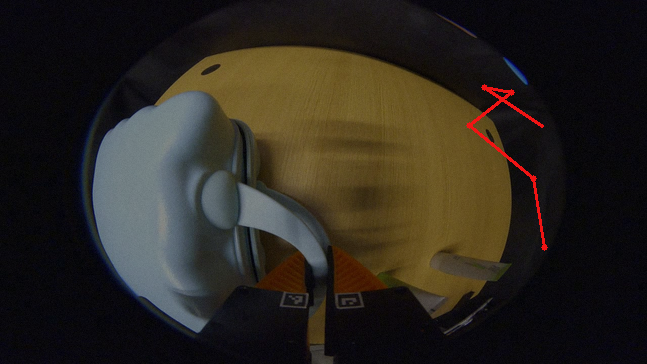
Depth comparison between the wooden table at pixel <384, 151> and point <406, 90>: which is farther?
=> point <406, 90>
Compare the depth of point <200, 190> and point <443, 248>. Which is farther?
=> point <443, 248>
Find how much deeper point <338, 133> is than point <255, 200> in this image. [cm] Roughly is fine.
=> 13
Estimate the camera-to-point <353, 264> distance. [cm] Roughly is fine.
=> 11
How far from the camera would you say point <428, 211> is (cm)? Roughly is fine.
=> 22
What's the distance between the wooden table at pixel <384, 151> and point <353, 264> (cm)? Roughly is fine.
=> 19
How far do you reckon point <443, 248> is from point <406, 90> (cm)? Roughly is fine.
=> 38
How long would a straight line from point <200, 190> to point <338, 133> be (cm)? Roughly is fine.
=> 20
